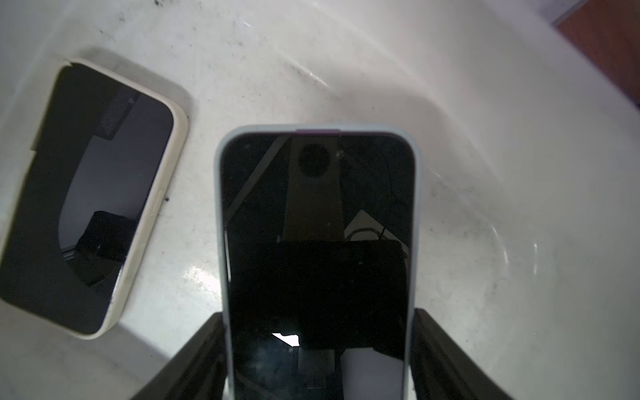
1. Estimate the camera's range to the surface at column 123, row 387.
5.9 inches
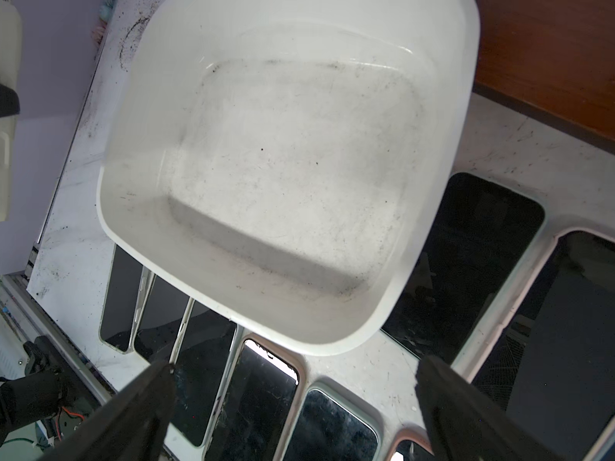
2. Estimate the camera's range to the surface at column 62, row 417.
15.2 inches
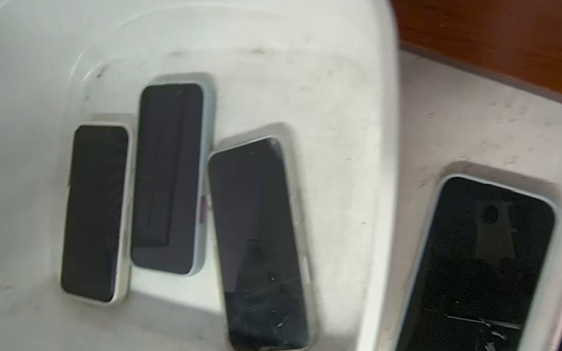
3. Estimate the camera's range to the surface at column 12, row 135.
15.3 inches
